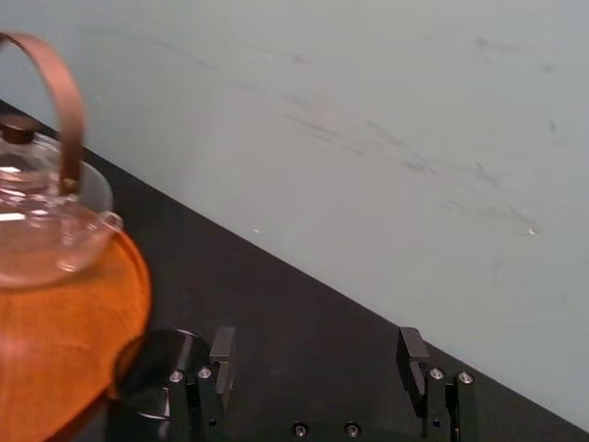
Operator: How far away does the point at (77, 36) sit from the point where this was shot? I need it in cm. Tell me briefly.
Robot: The depth of the point at (77, 36) is 55.2 cm.
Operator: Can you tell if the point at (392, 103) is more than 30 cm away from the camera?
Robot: Yep.
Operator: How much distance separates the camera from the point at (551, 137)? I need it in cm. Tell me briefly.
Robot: Measured from the camera, the point at (551, 137) is 34.0 cm away.
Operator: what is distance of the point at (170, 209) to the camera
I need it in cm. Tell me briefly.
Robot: The camera sees the point at (170, 209) at a depth of 51.6 cm.
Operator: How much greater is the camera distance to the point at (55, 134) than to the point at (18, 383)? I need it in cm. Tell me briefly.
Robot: Measured from the camera, the point at (55, 134) sits behind the point at (18, 383) by 34.8 cm.
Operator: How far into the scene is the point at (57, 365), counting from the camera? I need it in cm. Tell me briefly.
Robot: In this image, the depth of the point at (57, 365) is roughly 28.0 cm.
